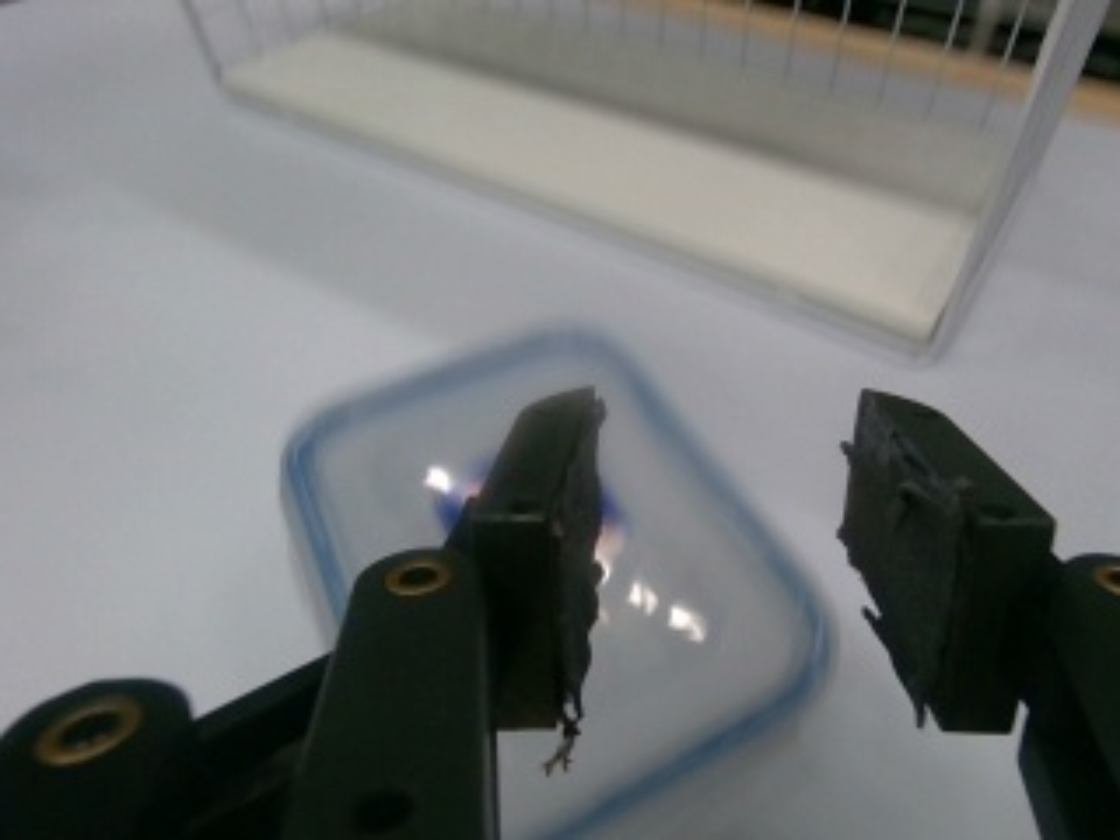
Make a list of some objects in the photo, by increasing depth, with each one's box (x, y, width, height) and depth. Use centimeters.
- clear plastic container: [284, 332, 546, 504]; 20.6 cm
- white wire rack: [186, 0, 920, 346]; 34.7 cm

